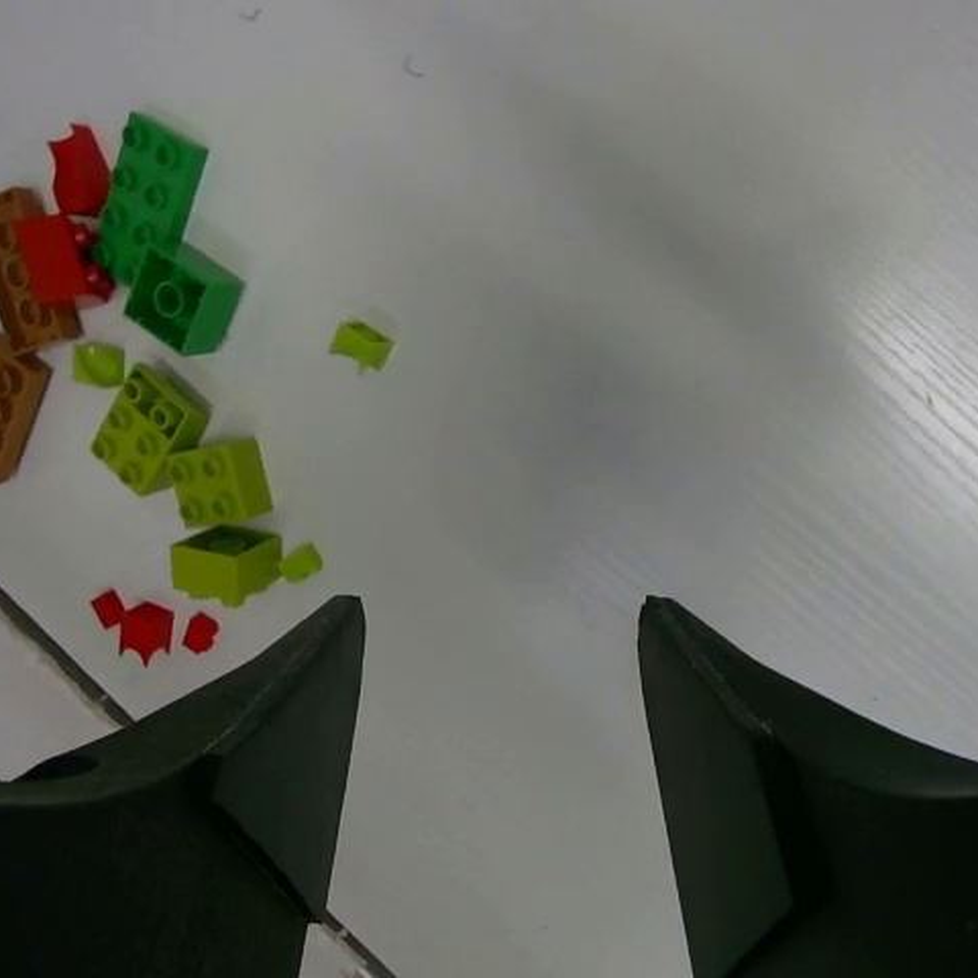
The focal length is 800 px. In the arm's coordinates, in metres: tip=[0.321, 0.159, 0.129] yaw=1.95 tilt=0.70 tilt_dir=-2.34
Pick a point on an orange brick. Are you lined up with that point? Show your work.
Orange brick: at (31, 324)
Spot straight below the gripper: (637, 469)
Offset right in the picture ≈ -0.259 m
Offset up in the picture ≈ 0.052 m
Picture right, in the arm's axes = (cos(yaw), sin(yaw)) = (cos(1.95), sin(1.95)) = (-0.370, 0.929)
Picture up, in the arm's axes = (-sin(yaw), cos(yaw)) = (-0.929, -0.370)
Move = offset right × picture right + offset up × picture up = -0.259 × (-0.370, 0.929) + 0.052 × (-0.929, -0.370) = (0.048, -0.260) m
Target = tip + move = (0.321, 0.159) + (0.048, -0.260) = (0.369, -0.101) m
Distance to move = √(0.048² + (-0.260)²) = 0.264 m
Lined up (within 0.02 m)? 0.264 ≥ 0.02, so no
